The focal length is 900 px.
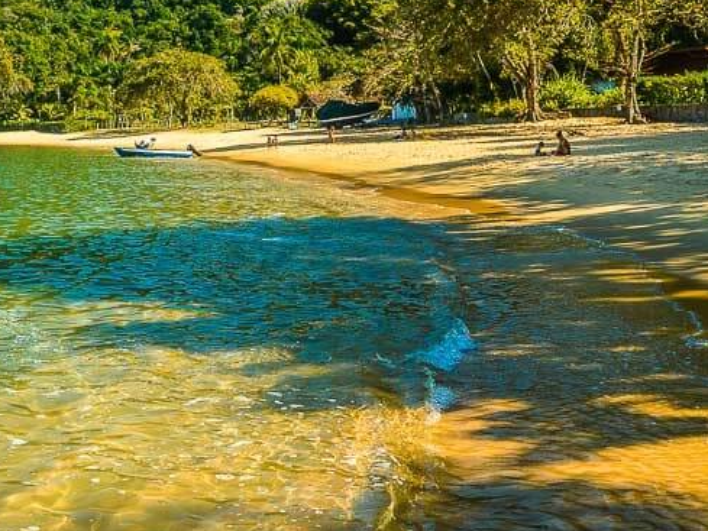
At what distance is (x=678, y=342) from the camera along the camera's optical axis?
10362 millimetres

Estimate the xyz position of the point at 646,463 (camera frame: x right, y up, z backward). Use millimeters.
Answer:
(2144, -1464, -6837)

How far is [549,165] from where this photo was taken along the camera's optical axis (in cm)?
3146

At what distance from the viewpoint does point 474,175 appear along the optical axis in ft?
108

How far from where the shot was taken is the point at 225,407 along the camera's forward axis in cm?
856

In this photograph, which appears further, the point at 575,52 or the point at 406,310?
the point at 575,52

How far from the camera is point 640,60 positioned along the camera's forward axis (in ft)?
163

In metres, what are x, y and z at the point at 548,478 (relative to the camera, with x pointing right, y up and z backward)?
(1.39, -1.54, -6.65)

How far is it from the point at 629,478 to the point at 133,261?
1290cm

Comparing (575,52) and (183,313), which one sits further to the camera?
(575,52)

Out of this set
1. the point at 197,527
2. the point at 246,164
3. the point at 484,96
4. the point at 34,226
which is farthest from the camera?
the point at 484,96

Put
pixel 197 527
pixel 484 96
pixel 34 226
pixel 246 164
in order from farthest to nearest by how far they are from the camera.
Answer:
pixel 484 96 > pixel 246 164 > pixel 34 226 > pixel 197 527

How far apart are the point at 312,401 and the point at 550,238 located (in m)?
11.2

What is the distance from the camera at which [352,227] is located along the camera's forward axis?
21988mm

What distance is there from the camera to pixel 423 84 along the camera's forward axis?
70.4 meters

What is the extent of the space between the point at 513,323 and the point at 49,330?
6.14 m

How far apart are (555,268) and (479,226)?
20.2ft

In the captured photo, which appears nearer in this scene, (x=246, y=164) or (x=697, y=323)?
(x=697, y=323)

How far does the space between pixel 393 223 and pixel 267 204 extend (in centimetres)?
682

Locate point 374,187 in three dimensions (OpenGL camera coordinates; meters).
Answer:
(0.72, 2.96, -34.07)

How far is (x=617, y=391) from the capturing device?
866cm

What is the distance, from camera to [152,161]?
58194 millimetres

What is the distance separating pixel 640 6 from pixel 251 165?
71.6ft
